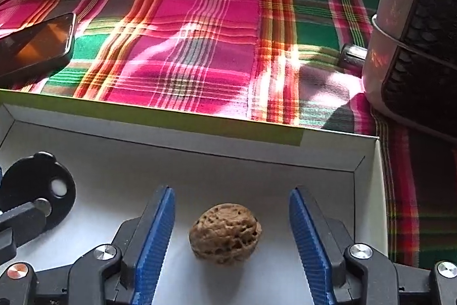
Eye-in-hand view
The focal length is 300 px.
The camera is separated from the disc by 14cm.
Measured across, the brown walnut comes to 3cm.
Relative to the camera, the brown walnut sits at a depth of 12cm.
